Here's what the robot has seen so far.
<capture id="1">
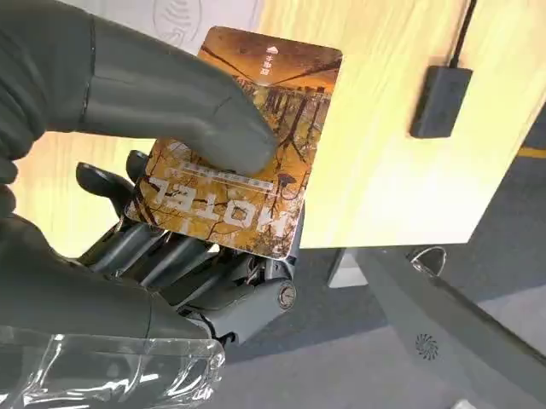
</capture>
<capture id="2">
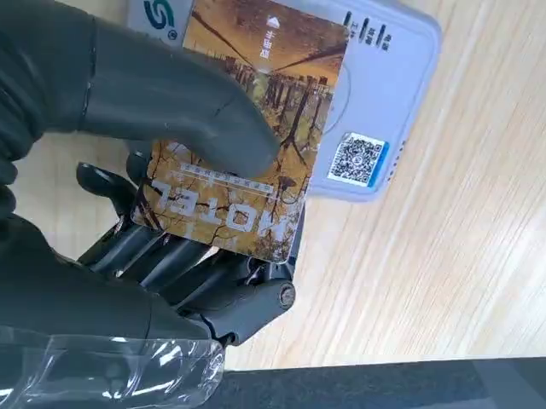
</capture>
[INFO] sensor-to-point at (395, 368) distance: 157.8 centimetres.
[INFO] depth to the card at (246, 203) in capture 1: 11.7 centimetres.
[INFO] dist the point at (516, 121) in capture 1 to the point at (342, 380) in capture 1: 213.3 centimetres.
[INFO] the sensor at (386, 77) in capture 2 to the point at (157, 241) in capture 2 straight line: 11.3 centimetres.
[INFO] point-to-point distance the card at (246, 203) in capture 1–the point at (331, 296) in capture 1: 177.1 centimetres.
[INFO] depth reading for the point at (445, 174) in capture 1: 44.6 centimetres.
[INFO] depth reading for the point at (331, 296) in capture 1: 180.4 centimetres.
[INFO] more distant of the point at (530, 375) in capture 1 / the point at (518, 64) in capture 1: The point at (530, 375) in capture 1.
